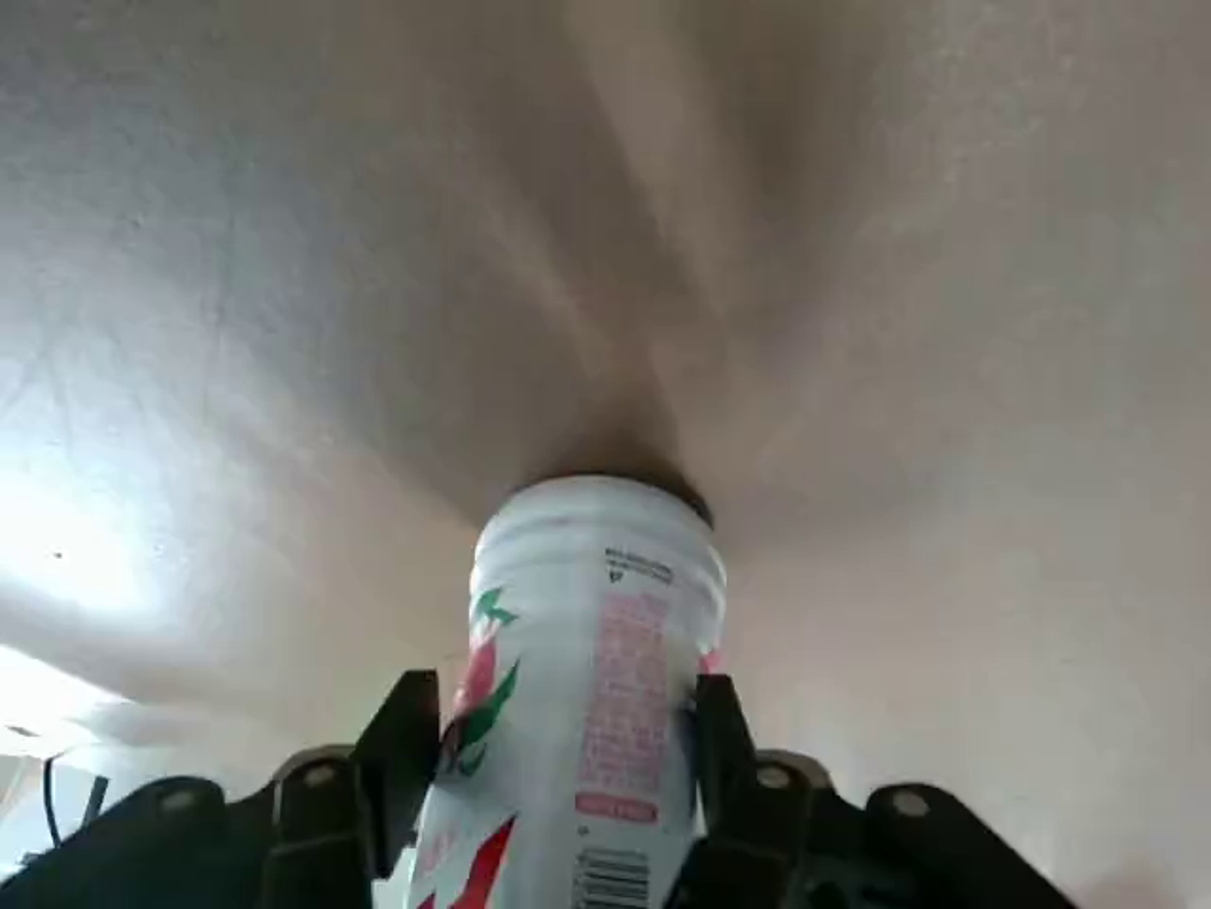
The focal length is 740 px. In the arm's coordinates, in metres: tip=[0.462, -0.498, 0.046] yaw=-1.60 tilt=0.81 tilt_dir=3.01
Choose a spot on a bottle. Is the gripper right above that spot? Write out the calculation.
Bottle: pixel (589, 692)
Going straight down, the gripper lands at: (598, 498)
Gap right in the picture ~ 0.005 m
Gap up in the picture ~ 0.024 m, after correcting for the viewing angle (in raw pixels, the point is below the landing spot)
Picture right, in the arm's axes = (cos(yaw), sin(yaw)) = (cos(-1.60), sin(-1.60)) = (-0.029, -1.000)
Picture up, in the arm's axes = (-sin(yaw), cos(yaw)) = (1.000, -0.029)
Move = gap right * picture right + gap up * picture up = 0.005 * (-0.029, -1.000) + 0.024 * (1.000, -0.029) = (0.024, -0.006) m
New position = tip + move = (0.462, -0.498) + (0.024, -0.006) = (0.486, -0.504) m
Length of the move = sqrt(0.024**2 + (-0.006)**2) = 0.025 m
Lined up (within 0.02 m)? 0.025 >= 0.02, so no
